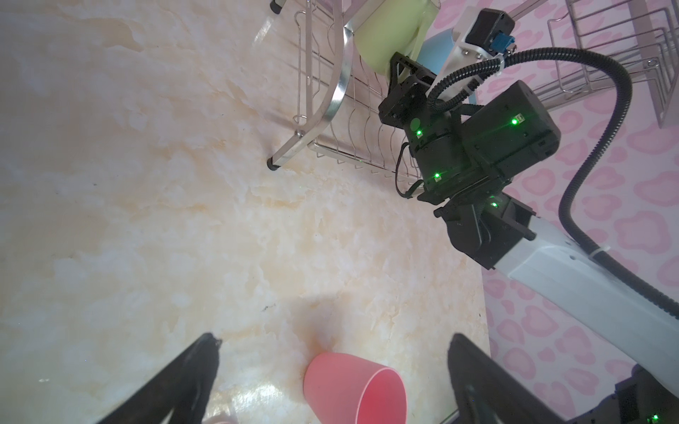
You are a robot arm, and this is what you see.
Q: If a second camera were placed far out along the first camera's view direction, facing back at it, which object would it see as more distant, the pink tumbler or the green mug? Return JSON.
A: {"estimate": "the pink tumbler"}
Q: Is the sign of range_to(the pink tumbler) minus range_to(the green mug) positive or negative? Return JSON.
A: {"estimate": "negative"}
